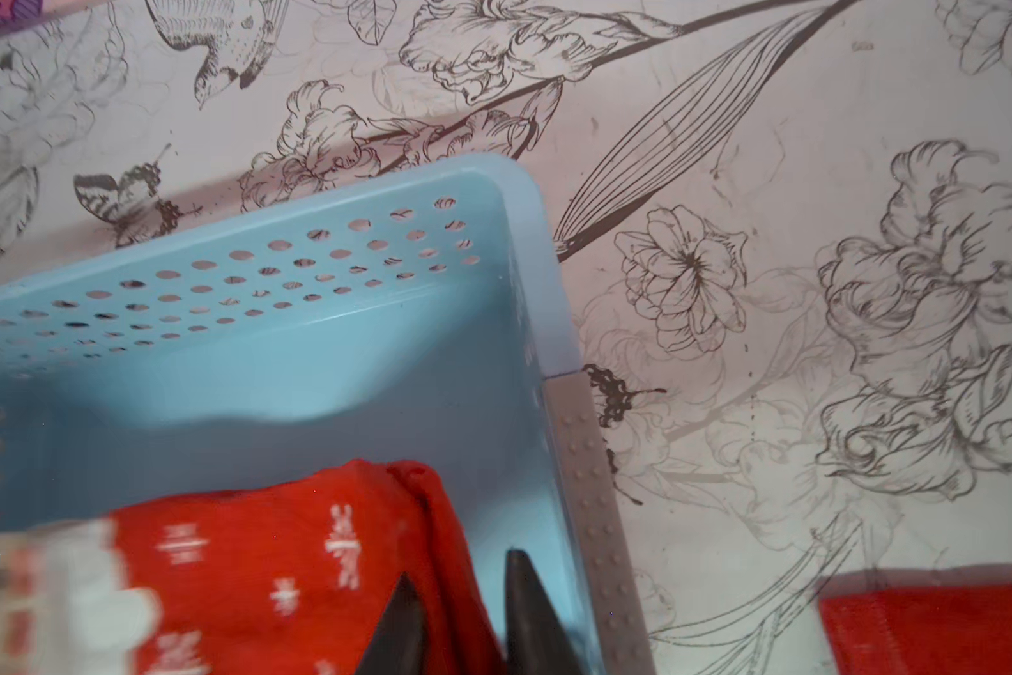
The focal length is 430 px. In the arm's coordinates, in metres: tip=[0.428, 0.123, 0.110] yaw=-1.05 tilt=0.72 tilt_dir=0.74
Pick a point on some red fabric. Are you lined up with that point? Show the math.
Red fabric: at (934, 637)
Where the gripper would land if it went straight down: (472, 573)
Offset right in the picture ≈ 0.146 m
Offset up in the picture ≈ -0.033 m
Picture right, in the arm's axes = (cos(yaw), sin(yaw)) = (cos(-1.05), sin(-1.05)) = (0.498, -0.867)
Picture up, in the arm's axes = (-sin(yaw), cos(yaw)) = (0.867, 0.498)
Move = offset right × picture right + offset up × picture up = 0.146 × (0.498, -0.867) + (-0.033) × (0.867, 0.498) = (0.044, -0.143) m
New position = tip + move = (0.428, 0.123) + (0.044, -0.143) = (0.472, -0.020) m
Length of the move = √(0.044² + (-0.143)²) = 0.150 m
Lined up (within 0.02 m)? 0.150 ≥ 0.02, so no
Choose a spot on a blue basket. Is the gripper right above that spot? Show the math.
Blue basket: at (351, 323)
Where the gripper would land if it went straight down: (472, 573)
Offset right in the picture ≈ -0.076 m
Offset up in the picture ≈ 0.081 m
Picture right, in the arm's axes = (cos(yaw), sin(yaw)) = (cos(-1.05), sin(-1.05)) = (0.498, -0.867)
Picture up, in the arm's axes = (-sin(yaw), cos(yaw)) = (0.867, 0.498)
Move = offset right × picture right + offset up × picture up = -0.076 × (0.498, -0.867) + 0.081 × (0.867, 0.498) = (0.032, 0.106) m
New position = tip + move = (0.428, 0.123) + (0.032, 0.106) = (0.460, 0.229) m
Length of the move = √(0.032² + 0.106²) = 0.111 m
Lined up (within 0.02 m)? 0.111 ≥ 0.02, so no
